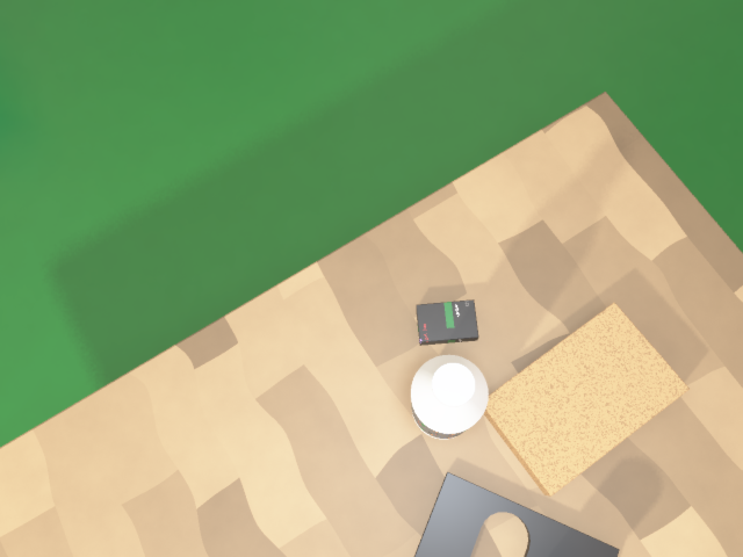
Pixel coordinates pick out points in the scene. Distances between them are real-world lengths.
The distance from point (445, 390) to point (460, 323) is 0.182 m.
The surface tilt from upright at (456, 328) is 90°.
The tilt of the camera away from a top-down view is 17°.
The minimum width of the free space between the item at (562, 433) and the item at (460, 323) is 0.049 m.
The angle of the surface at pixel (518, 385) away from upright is 90°.
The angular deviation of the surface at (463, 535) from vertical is 90°.
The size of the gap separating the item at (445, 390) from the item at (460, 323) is 0.032 m.
